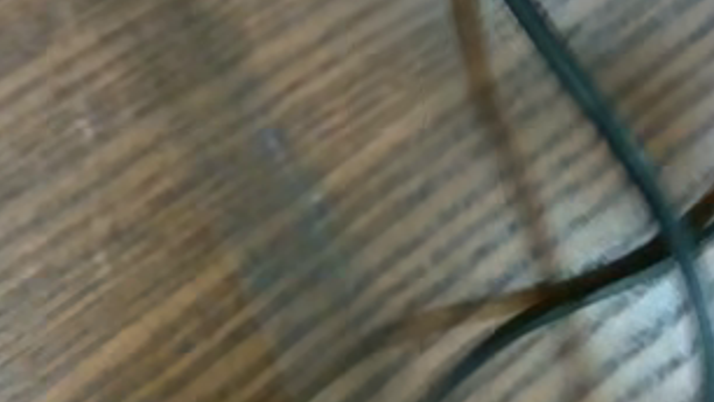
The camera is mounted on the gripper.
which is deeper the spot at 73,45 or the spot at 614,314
The spot at 614,314.
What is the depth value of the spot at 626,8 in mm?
114mm.
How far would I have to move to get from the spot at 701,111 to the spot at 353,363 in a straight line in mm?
67mm.
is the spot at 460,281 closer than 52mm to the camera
No.
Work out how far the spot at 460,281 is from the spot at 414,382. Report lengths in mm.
17mm.
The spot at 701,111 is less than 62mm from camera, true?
No.
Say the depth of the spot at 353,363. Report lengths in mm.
109mm.
